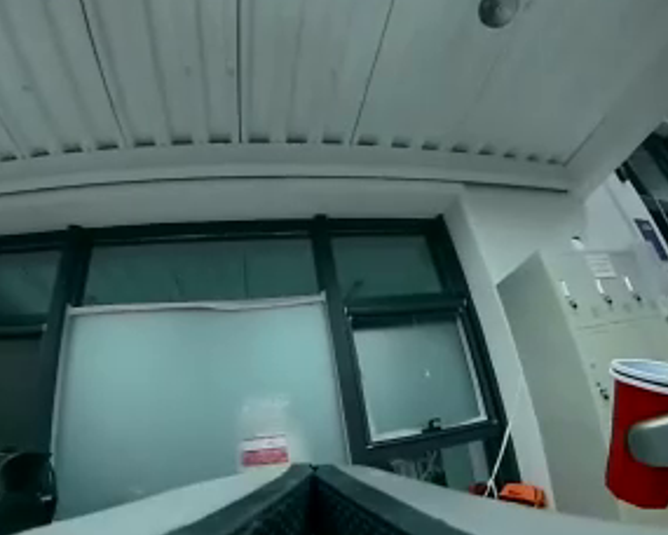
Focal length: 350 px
Q: I want to know how far the spot at pixel (624, 212) is from the camera. Roughly is fine. Reply in plain English.
A: Estimated at 279 cm.
Q: Depth reading at the spot at pixel (601, 334)? Roughly is fine. Reply in plain English.
A: About 149 cm.
Q: Which has the larger depth value, the spot at pixel (33, 83) or the spot at pixel (530, 123)? Reply in plain English.
A: The spot at pixel (530, 123) is further.
Q: what is distance of the spot at pixel (235, 104) to the camera
Roughly is fine. Reply in plain English.
A: It's 184 cm away.
